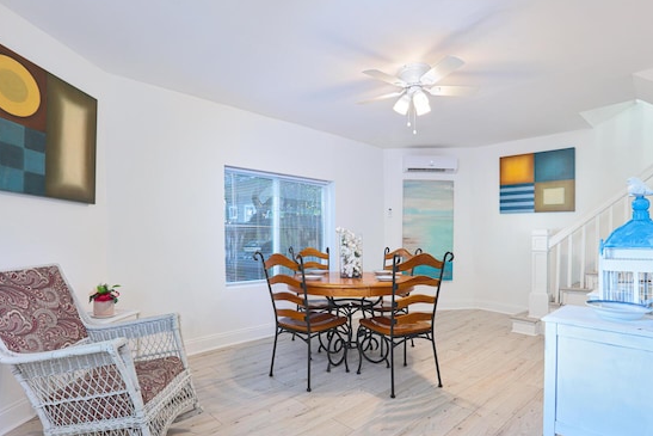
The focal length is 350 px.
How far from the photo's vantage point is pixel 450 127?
13.8 feet

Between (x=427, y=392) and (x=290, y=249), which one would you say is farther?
(x=290, y=249)

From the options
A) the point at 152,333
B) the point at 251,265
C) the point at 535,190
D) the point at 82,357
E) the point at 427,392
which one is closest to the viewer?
the point at 82,357

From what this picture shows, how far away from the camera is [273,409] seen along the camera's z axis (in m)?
2.16

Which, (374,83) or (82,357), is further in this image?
(374,83)

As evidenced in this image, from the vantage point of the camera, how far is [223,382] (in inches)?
101

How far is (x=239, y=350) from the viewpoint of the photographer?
328 centimetres

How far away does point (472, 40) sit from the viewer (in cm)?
228

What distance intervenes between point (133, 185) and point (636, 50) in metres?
3.93

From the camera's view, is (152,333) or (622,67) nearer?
(152,333)

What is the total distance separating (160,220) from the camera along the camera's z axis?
310 centimetres

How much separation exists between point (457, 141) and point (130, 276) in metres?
4.26

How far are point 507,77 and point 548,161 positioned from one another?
2181 millimetres

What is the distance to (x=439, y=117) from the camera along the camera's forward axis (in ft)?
12.6

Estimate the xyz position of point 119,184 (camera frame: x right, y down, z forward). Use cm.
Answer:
(-170, -27, 290)

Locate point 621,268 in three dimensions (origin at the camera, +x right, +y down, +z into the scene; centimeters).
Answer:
(120, 21, 137)

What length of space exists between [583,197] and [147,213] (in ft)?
15.9

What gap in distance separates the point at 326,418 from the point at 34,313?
65.4 inches

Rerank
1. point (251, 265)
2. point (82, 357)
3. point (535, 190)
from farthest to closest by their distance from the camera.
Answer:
point (535, 190) → point (251, 265) → point (82, 357)

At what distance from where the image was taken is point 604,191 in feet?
13.2

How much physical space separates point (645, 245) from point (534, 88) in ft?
7.34

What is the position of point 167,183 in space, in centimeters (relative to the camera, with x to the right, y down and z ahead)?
(-142, -31, 316)

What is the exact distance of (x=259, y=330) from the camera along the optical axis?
369 centimetres
